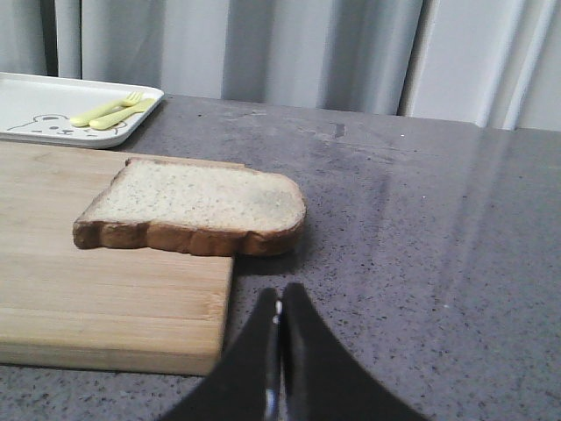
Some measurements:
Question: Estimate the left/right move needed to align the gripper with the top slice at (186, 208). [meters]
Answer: 0.064m to the left.

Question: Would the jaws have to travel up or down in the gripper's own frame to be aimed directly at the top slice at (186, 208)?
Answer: Down.

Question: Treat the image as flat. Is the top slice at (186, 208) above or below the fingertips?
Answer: Above.

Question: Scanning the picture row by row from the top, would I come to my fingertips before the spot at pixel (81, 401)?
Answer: Yes.

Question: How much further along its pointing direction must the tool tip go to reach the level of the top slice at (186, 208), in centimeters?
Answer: About 16.2cm.

